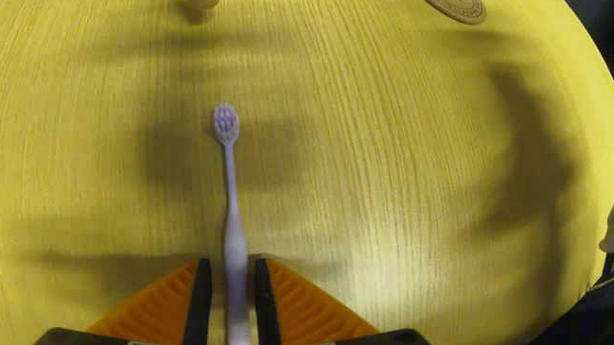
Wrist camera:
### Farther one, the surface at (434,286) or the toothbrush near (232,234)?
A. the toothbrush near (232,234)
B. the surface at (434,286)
B

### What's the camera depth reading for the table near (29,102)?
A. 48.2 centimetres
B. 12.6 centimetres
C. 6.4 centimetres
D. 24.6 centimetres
B

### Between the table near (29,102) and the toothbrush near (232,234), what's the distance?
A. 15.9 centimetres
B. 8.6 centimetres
A

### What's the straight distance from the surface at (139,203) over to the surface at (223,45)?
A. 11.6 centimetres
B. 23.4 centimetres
A

